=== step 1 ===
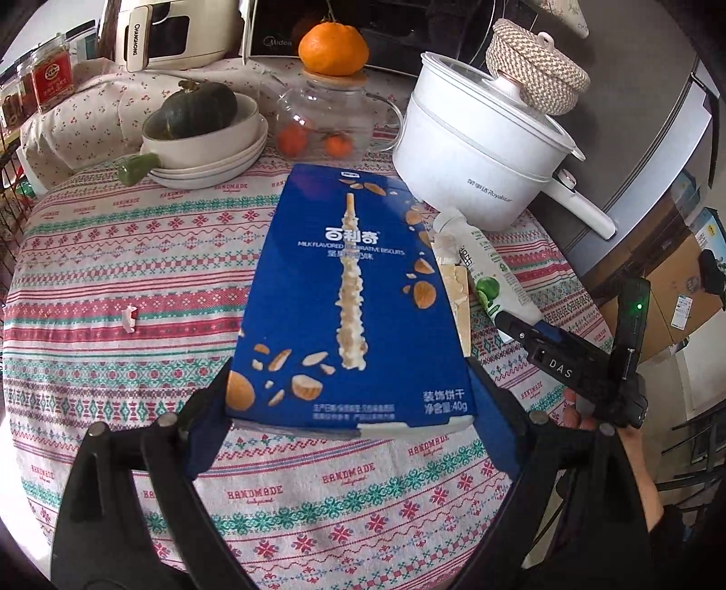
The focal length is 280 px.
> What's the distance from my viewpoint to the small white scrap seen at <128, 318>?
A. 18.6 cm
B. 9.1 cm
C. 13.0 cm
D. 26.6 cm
A. 18.6 cm
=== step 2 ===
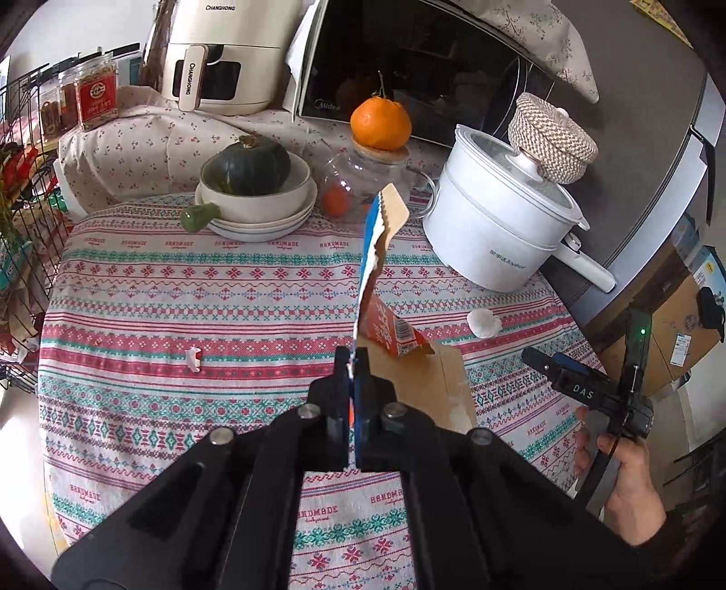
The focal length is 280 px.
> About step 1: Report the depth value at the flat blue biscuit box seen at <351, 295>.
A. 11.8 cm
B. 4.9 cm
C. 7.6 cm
A. 11.8 cm
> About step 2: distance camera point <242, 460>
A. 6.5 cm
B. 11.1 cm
A. 6.5 cm
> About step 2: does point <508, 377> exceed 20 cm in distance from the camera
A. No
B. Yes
B. Yes
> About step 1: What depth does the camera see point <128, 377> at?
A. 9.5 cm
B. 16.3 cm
B. 16.3 cm
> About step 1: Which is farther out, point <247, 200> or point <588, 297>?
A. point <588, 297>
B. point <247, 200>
A. point <588, 297>
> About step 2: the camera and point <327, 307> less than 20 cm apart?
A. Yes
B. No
B. No
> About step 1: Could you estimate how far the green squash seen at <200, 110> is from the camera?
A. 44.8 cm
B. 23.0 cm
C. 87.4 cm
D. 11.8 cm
B. 23.0 cm
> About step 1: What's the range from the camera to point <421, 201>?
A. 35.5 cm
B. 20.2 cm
A. 35.5 cm
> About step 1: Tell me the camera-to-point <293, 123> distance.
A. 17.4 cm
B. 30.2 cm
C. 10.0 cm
B. 30.2 cm
